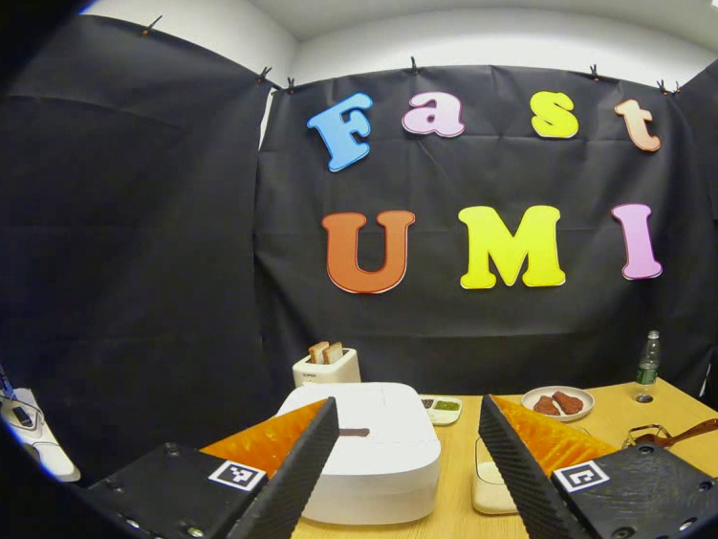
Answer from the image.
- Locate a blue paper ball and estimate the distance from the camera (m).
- Not in the image.
- Locate a toaster and estimate the distance from the camera (m).
- (x=327, y=372), 0.65 m
- Give the pixel coordinates of a small tray.
- (x=442, y=409)
- At what distance from the camera does the bottle at (x=648, y=365) appear? No need to be exact.
- 0.43 m.
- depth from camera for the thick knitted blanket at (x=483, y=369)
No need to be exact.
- Thick knitted blanket not found.
